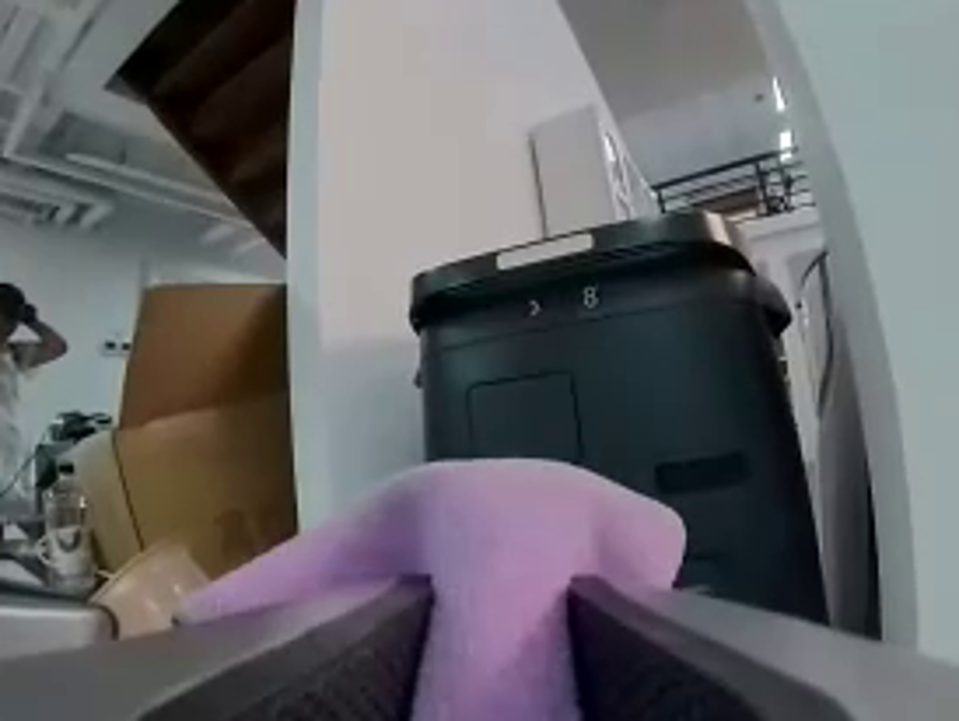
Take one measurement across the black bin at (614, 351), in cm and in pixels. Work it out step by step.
Physical size ≈ 49.8 cm
Edge pixels: (427, 456), (789, 412)
Size in pixels = √((789 - 427)² + (456 - 412)²) = 365 px
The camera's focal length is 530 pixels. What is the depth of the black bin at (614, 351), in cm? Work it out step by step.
Distance = focal length · physical size / size in pixels = 530 · 49.8 / 365 = 72.3 cm
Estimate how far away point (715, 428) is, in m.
0.609
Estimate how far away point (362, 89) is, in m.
1.076
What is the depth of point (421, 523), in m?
0.113
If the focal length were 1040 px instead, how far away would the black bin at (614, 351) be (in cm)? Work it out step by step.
Distance = focal length · physical size / size in pixels = 1040 · 49.8 / 365 = 141.9 cm
